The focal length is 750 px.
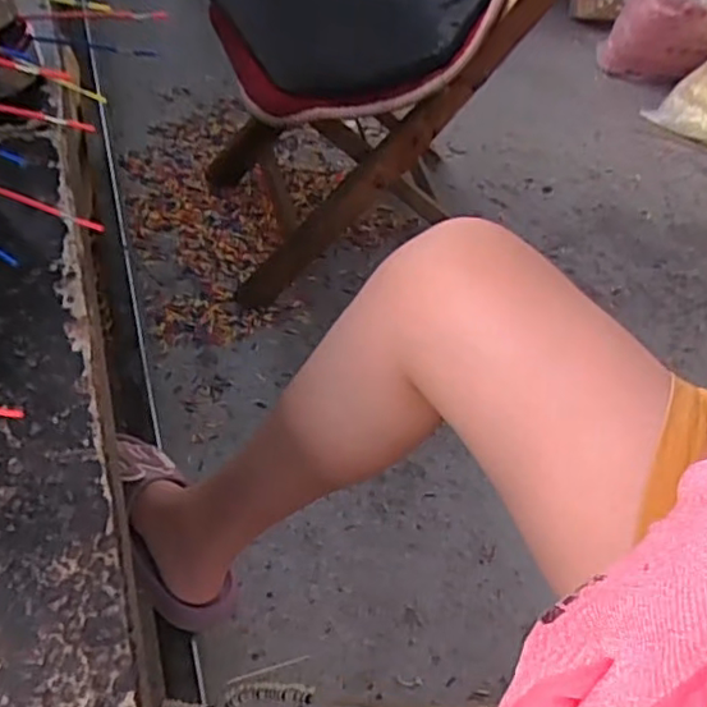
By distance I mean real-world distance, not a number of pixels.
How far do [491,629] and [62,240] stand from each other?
659 mm

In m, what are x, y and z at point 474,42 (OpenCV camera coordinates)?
(0.147, -0.363, 0.913)

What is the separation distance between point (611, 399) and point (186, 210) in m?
1.015

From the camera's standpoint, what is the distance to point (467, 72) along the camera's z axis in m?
0.938

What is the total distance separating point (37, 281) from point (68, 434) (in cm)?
11.5

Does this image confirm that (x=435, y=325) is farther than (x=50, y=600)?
Yes

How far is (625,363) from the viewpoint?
455 mm

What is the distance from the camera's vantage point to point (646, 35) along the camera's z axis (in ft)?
4.620

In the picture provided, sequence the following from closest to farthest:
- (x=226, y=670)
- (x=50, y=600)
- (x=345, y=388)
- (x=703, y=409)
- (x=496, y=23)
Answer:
(x=50, y=600), (x=703, y=409), (x=345, y=388), (x=226, y=670), (x=496, y=23)

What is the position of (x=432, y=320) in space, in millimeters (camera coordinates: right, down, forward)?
(52, -19, 479)

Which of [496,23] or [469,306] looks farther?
[496,23]

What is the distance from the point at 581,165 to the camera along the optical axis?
54.77 inches

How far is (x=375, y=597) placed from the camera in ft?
2.907

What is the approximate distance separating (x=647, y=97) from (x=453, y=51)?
2.461 feet

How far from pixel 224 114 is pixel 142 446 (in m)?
0.883

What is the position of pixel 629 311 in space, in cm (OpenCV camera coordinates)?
(44.5, -6.3, 118.2)

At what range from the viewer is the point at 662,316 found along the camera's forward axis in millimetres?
1175

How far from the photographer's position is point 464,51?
3.019 ft

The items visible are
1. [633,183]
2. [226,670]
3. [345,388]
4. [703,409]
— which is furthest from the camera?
[633,183]

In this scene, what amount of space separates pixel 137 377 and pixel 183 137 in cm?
68.1

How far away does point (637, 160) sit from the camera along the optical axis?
1394 mm

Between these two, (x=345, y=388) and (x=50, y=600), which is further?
(x=345, y=388)

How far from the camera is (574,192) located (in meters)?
1.338
